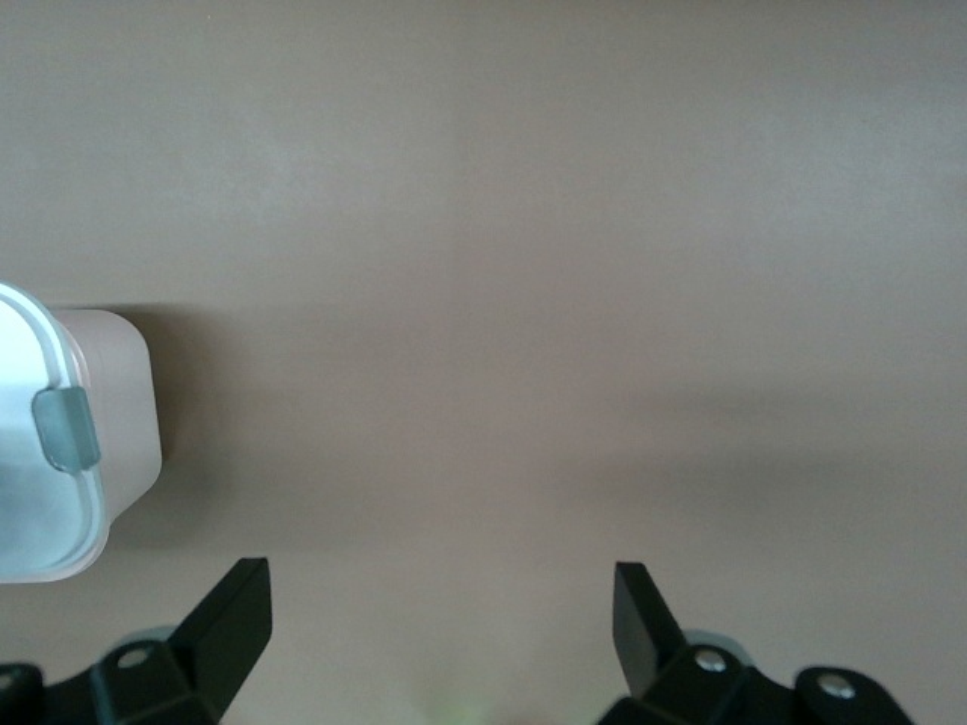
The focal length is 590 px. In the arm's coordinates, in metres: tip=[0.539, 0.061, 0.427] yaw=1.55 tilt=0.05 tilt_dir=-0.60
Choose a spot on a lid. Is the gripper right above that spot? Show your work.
Lid: at (52, 499)
Where the gripper would land: (484, 356)
Gap right in the picture ≈ -0.327 m
Gap up in the picture ≈ -0.084 m
Picture right, in the arm's axes = (cos(yaw), sin(yaw)) = (cos(1.55), sin(1.55)) = (0.021, 1.000)
Picture up, in the arm's axes = (-sin(yaw), cos(yaw)) = (-1.000, 0.021)
Move = gap right * picture right + gap up * picture up = -0.327 * (0.021, 1.000) + (-0.084) * (-1.000, 0.021) = (0.077, -0.329) m
New position = tip + move = (0.539, 0.061) + (0.077, -0.329) = (0.616, -0.268) m
Distance to move = sqrt(0.077^2 + (-0.329)^2) = 0.338 m
Lined up (within 0.02 m)? 0.338 >= 0.02, so no
